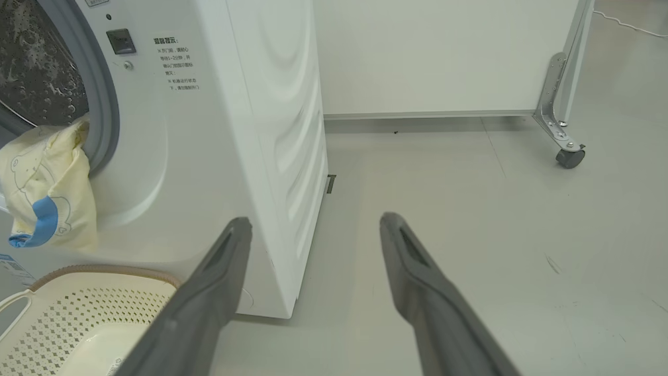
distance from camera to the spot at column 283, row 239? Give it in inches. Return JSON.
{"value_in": 19}
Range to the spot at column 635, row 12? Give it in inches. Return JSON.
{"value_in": 76}
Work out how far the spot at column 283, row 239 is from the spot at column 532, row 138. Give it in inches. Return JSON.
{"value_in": 33}
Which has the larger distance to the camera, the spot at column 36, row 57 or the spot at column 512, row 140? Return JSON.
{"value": "spot at column 512, row 140"}
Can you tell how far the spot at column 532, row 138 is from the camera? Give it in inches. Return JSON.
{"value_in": 39}
